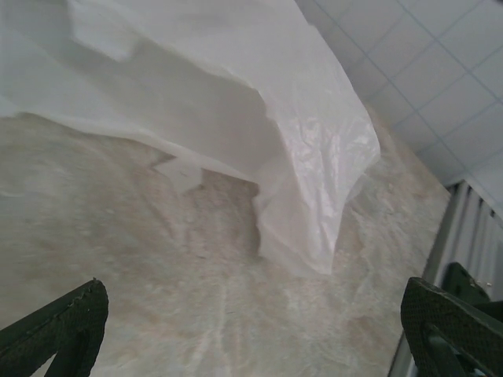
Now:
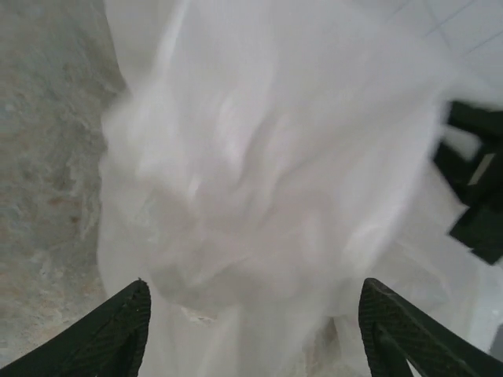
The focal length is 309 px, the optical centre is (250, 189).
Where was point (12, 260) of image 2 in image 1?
out of view
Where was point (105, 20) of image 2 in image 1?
out of view
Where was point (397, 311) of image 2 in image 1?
on the gripper
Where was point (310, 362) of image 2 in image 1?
[237, 363]
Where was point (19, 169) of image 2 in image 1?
out of view
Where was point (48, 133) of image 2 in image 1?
out of view
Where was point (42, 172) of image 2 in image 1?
out of view
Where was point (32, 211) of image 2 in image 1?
out of view
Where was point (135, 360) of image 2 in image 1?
on the gripper
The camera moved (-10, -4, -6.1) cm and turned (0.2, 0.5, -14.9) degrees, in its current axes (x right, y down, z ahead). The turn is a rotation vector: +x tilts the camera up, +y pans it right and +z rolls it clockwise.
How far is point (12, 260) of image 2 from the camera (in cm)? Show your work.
In image 1: out of view, so can't triangulate
Depth: about 18.4 cm
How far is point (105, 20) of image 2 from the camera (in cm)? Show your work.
In image 1: out of view, so can't triangulate
Depth: about 27.8 cm
